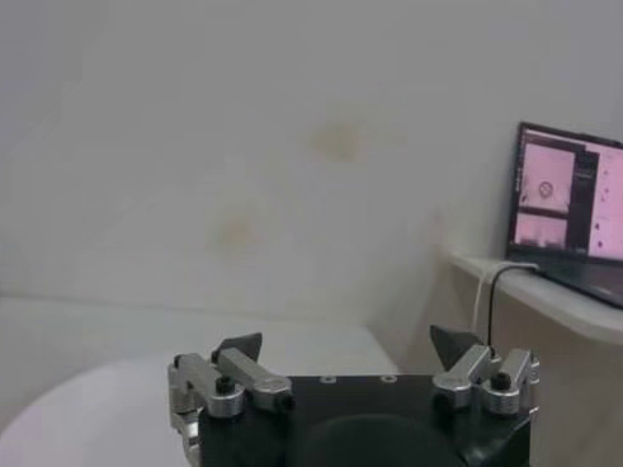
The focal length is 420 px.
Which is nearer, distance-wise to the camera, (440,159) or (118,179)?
(118,179)

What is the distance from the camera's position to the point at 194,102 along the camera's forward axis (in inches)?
25.71

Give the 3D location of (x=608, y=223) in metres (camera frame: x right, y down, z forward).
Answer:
(0.569, -0.018, 0.775)

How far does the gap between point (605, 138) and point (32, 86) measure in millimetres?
979

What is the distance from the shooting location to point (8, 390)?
44.1 centimetres

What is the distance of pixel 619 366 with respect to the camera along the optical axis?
85.6 centimetres

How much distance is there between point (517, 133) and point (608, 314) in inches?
15.51

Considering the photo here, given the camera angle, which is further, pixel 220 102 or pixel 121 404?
pixel 220 102

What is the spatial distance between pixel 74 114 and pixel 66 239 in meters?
0.18

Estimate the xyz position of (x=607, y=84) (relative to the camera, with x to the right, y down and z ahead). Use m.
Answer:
(0.566, -0.285, 0.776)

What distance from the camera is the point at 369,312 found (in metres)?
0.76

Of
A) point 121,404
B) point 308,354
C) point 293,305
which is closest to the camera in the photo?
point 121,404

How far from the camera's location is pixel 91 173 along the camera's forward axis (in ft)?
2.11

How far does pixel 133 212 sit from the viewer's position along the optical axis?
26.09 inches

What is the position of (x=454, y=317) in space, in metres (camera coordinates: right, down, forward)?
(0.276, 0.162, 0.793)

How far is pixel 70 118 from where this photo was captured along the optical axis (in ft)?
2.06

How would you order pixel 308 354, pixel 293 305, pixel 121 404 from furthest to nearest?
pixel 293 305 → pixel 308 354 → pixel 121 404

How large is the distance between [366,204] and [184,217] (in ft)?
0.99

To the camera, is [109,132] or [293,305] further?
[293,305]

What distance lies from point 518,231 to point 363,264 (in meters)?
0.29

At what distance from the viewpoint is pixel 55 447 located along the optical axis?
1.154 ft

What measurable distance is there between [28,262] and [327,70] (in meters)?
0.55

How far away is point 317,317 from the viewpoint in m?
0.74
